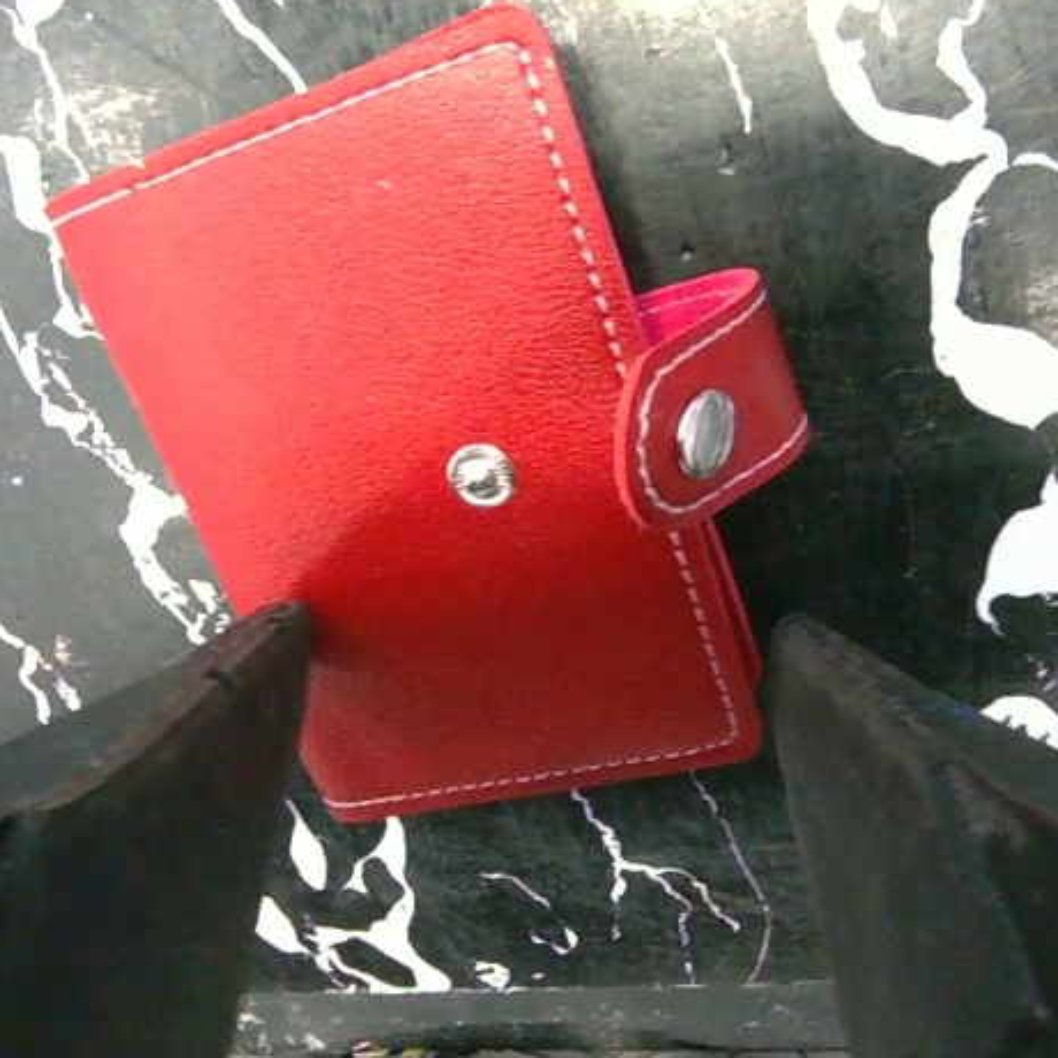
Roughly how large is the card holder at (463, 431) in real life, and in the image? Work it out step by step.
Real size ≈ 10.2 cm
Edge pixels: (322, 83), (653, 773)
Size in the image = √((653 - 322)² + (773 - 83)²) = 765 px
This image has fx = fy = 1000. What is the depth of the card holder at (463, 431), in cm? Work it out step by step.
Distance from the camera = focal length · real size / size in the image = 1000 · 10.2 / 765 = 13.3 cm
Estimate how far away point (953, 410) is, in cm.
13.5
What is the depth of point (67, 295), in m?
0.157
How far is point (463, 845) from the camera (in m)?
0.182
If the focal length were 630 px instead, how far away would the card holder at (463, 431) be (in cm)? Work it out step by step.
Distance from the camera = focal length · real size / size in the image = 630 · 10.2 / 765 = 8.4 cm
